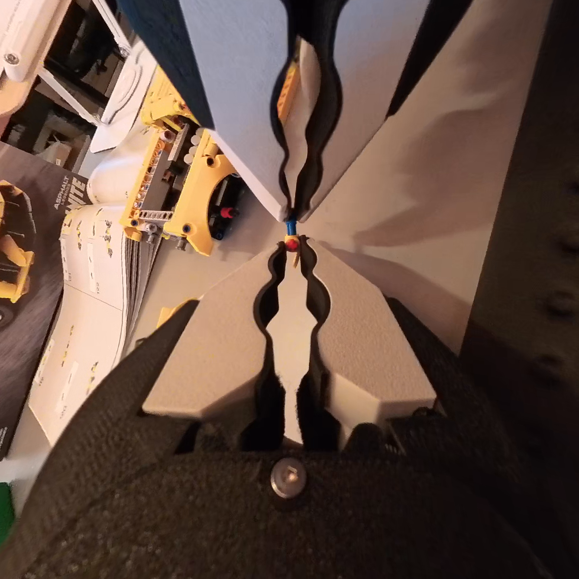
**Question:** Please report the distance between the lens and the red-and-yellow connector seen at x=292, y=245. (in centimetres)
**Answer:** The camera is 14.0 cm from the red-and-yellow connector seen at x=292, y=245.

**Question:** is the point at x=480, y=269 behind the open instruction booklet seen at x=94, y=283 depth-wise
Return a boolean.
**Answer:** False

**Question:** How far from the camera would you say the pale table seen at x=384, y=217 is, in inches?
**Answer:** Its depth is about 6.2 in.

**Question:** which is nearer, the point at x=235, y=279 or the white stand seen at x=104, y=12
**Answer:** The point at x=235, y=279.

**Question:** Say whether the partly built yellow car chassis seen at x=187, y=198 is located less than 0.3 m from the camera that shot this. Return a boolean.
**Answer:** True

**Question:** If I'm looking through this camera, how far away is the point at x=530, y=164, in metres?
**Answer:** I'd say 0.108 m.

